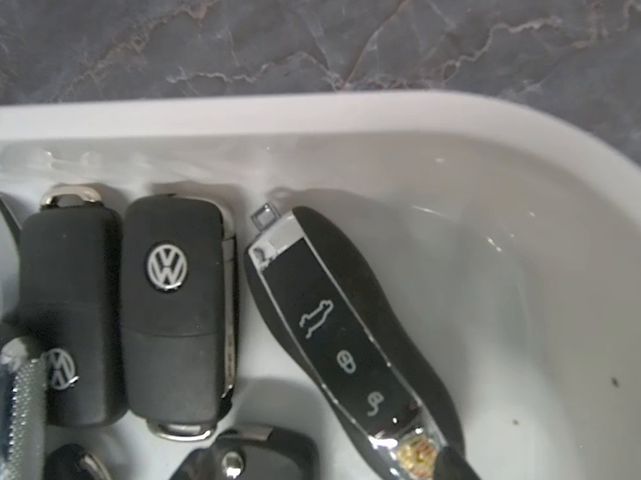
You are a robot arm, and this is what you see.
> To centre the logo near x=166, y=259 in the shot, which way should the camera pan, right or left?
left
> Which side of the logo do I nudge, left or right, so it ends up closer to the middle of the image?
left
